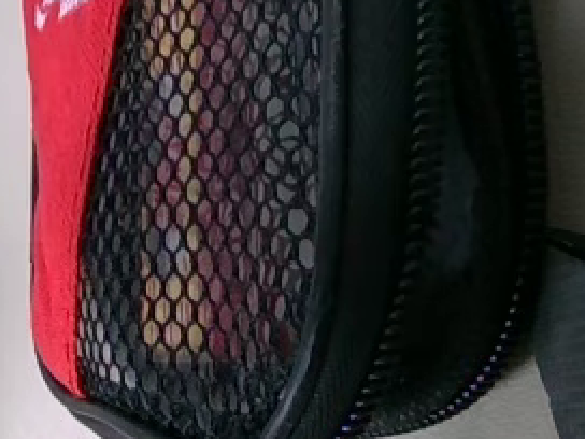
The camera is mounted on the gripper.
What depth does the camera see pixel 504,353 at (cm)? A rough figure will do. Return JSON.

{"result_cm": 11}

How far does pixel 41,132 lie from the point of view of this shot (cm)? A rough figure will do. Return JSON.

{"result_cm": 18}

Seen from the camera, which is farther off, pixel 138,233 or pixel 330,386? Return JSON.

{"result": "pixel 138,233"}

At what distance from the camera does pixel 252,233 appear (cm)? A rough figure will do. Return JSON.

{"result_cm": 11}

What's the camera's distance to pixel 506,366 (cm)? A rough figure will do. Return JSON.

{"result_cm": 11}

